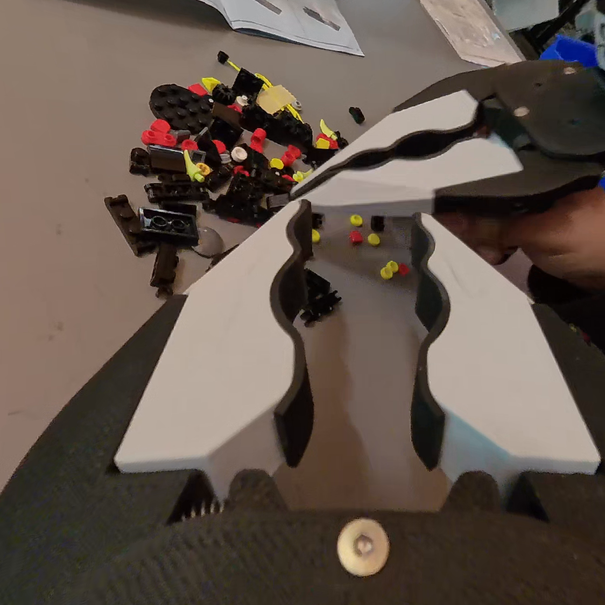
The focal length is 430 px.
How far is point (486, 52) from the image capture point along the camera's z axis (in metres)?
0.55

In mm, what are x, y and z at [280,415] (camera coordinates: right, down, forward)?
(-2, 17, 74)

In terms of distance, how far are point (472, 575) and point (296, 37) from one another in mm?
364

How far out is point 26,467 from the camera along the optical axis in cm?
7.3

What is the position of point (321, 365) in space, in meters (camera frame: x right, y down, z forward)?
(0.012, 0.029, 0.219)

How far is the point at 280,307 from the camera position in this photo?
97mm

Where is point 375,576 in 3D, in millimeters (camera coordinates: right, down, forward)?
(9, 30, 52)

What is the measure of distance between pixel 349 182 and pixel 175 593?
0.16 m

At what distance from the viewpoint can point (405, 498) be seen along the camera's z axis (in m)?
0.21

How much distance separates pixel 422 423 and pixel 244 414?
0.03 metres

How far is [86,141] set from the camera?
209 millimetres

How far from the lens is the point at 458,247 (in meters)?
0.11

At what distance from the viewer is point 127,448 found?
2.86 inches

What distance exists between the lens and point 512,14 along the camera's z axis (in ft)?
8.56

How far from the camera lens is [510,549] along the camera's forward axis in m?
0.05

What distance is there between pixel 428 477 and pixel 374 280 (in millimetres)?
110
